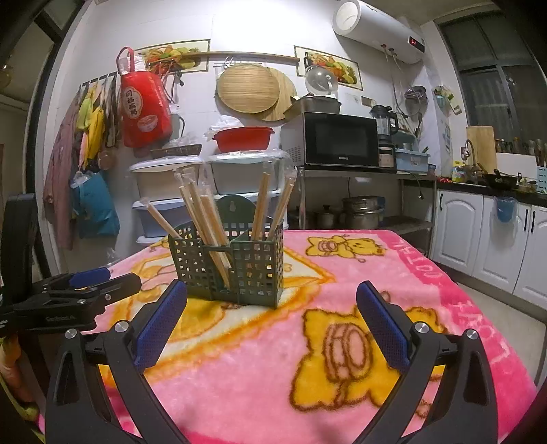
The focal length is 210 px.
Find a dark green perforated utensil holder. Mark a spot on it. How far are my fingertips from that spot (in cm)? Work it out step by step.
Where the fingertips would meet: pixel (273, 282), depth ≈ 12.9 cm
Dark green perforated utensil holder: pixel (257, 261), depth ≈ 28.2 cm
Ahead = object depth − fingertip depth = 28.2 − 12.9 = 15.3 cm
Right of the fingertips ≈ -2.0 cm
Down from the fingertips ≈ 1.3 cm
Total distance = √(ahead² + right² + down²) = √(15.3² + (-2.0)² + 1.3²) = 15.5 cm
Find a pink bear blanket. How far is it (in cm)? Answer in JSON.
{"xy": [301, 372], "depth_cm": 17.2}
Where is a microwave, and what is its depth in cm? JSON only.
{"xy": [316, 139], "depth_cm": 89.2}
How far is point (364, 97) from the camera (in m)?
1.324
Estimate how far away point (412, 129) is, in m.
1.474
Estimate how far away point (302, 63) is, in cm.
114.6
